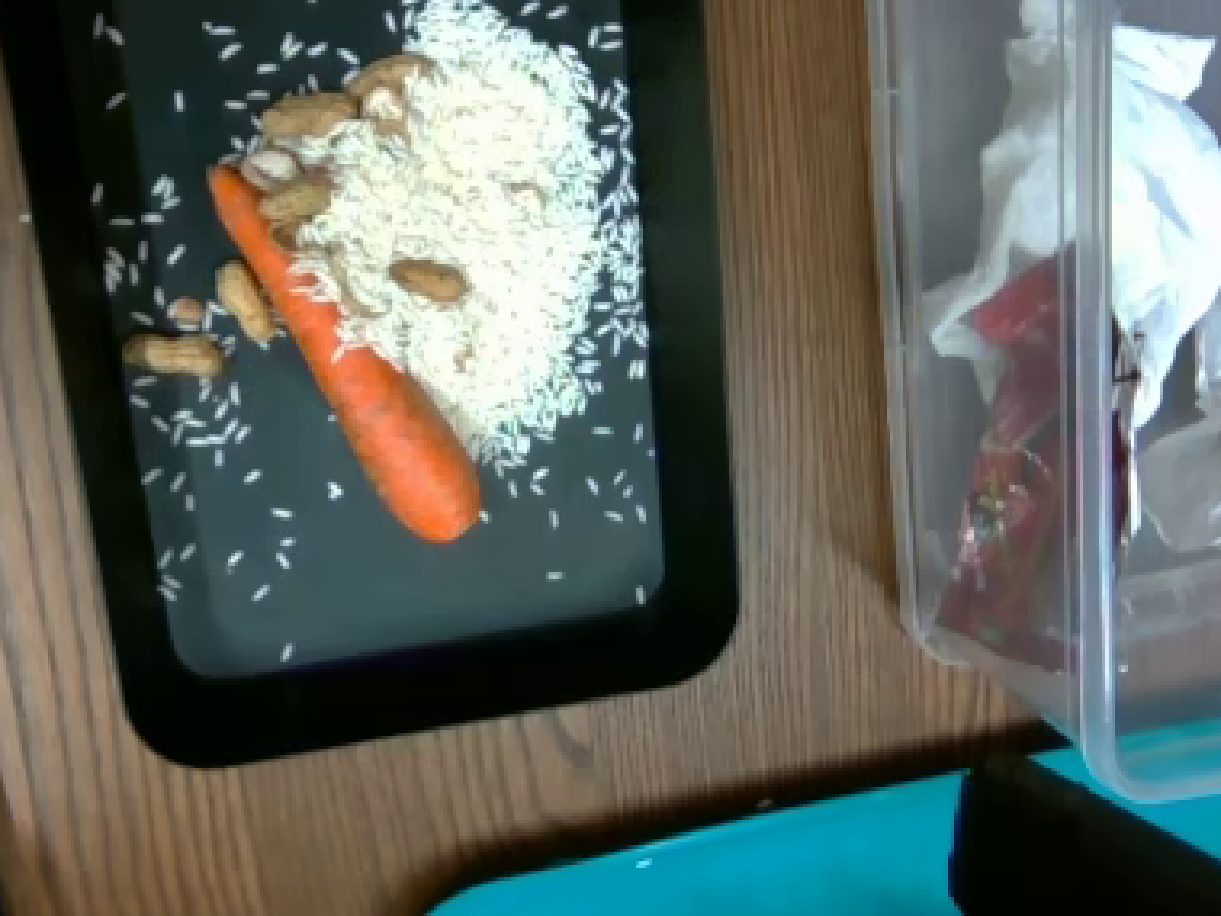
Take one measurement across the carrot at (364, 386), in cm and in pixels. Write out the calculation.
Physical size ≈ 12.8 cm
Edge pixels: (218, 167), (461, 531)
Size in the image = √((461 − 218)² + (531 − 167)²) = 438 px
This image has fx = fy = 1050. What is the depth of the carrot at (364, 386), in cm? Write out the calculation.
Distance = focal length × physical size / size in the image = 1050 × 12.8 / 438 = 30.7 cm
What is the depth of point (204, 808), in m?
0.346
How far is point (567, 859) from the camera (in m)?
0.373
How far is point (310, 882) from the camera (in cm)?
35.7
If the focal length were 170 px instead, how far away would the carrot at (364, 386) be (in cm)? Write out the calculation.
Distance = focal length × physical size / size in the image = 170 × 12.8 / 438 = 5.0 cm
